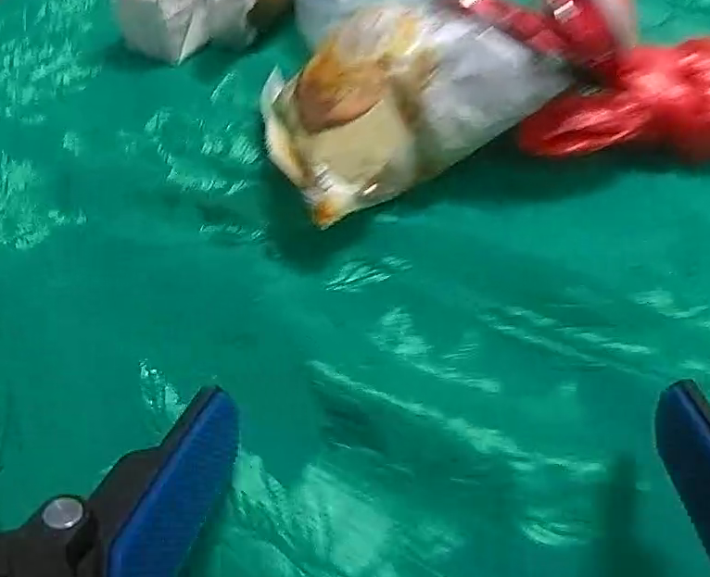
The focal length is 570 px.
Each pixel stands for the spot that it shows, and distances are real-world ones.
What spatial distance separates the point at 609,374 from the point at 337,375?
0.068 meters

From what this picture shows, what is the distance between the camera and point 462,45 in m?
0.148

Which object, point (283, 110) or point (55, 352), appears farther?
point (283, 110)

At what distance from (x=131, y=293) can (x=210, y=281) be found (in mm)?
27

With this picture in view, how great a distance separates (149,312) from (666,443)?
0.139 metres

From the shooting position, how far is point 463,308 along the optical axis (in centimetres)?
15.1

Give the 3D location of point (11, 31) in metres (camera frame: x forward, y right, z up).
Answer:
(0.323, -0.253, 0.172)

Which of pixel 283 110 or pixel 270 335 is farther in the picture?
pixel 283 110

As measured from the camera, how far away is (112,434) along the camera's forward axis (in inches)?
5.44

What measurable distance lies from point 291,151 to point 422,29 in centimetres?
5.3

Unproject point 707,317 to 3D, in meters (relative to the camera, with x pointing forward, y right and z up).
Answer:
(0.138, 0.097, -0.010)

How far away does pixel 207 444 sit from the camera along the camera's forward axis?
0.351 feet

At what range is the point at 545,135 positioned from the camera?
0.524ft

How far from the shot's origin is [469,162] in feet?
0.606

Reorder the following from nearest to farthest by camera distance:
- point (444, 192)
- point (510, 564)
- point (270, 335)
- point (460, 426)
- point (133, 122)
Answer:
point (510, 564) < point (460, 426) < point (270, 335) < point (444, 192) < point (133, 122)

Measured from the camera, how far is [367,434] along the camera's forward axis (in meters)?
0.133

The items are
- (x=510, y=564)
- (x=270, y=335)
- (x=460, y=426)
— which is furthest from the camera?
(x=270, y=335)

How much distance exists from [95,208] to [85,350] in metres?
0.061

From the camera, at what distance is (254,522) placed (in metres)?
0.122

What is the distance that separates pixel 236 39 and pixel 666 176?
194 millimetres

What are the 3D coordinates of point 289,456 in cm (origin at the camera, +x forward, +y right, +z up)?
(13.1, -1.6, -4.0)

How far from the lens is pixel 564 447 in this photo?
124mm

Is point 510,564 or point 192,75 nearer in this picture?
point 510,564
